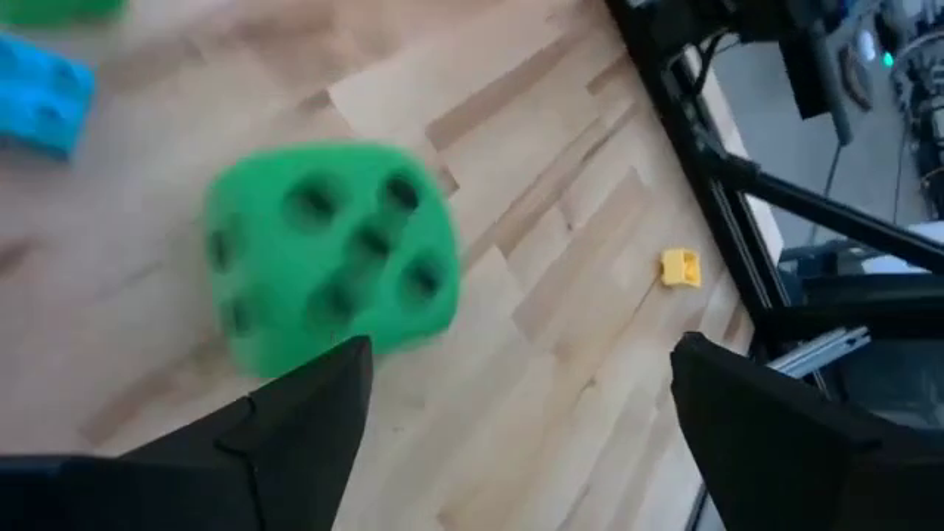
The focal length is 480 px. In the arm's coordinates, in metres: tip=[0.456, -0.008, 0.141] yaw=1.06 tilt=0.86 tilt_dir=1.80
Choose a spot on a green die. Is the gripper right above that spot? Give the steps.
Green die: at (332, 252)
Where the gripper would land: (290, 357)
Gap right in the picture ≈ -0.018 m, ignoring height (the point only appears right of the landing spot because of the viewpoint)
Gap up in the picture ≈ 0.032 m
Picture right, in the arm's axes = (cos(yaw), sin(yaw)) = (cos(1.06), sin(1.06)) = (0.489, 0.872)
Picture up, in the arm's axes = (-sin(yaw), cos(yaw)) = (-0.872, 0.489)
Move = gap right * picture right + gap up * picture up = -0.018 * (0.489, 0.872) + 0.032 * (-0.872, 0.489) = (-0.037, 0.000) m
Goal = tip + move = (0.456, -0.008) + (-0.037, 0.000) = (0.419, -0.008) m
Distance to move = sqrt((-0.037)^2 + 0.000^2) = 0.037 m
Lined up (within 0.02 m)? 0.037 >= 0.02, so no
